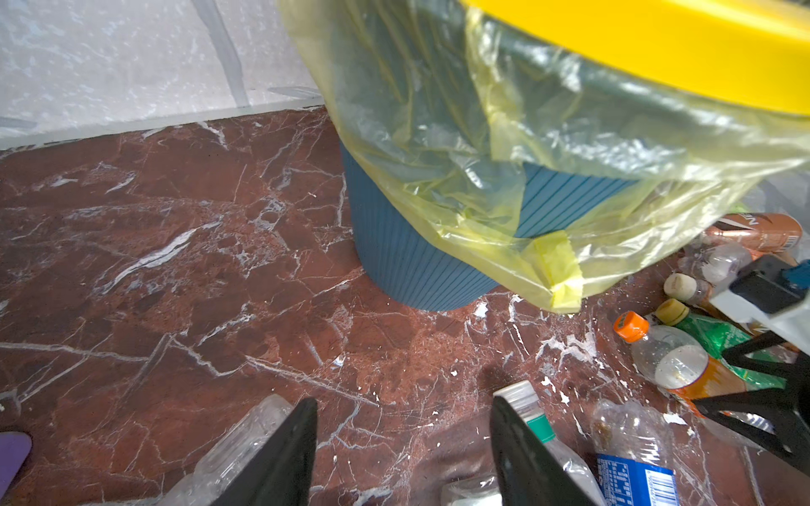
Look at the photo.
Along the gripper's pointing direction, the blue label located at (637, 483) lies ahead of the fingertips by 7.0 cm.
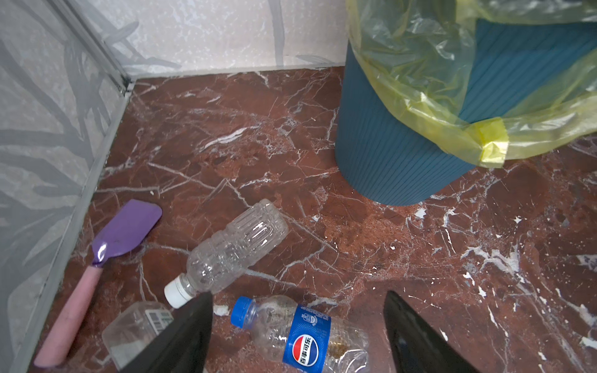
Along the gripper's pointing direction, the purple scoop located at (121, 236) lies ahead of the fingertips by 17.2 cm.
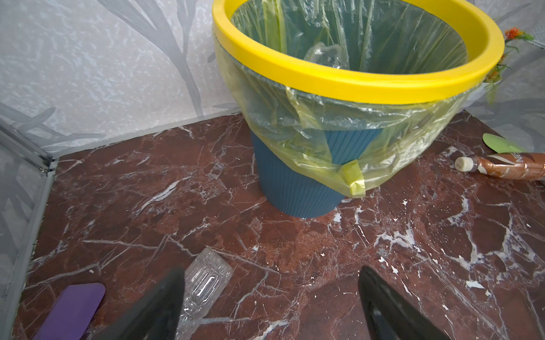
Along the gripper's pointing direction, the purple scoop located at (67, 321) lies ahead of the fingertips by 8.7 cm.
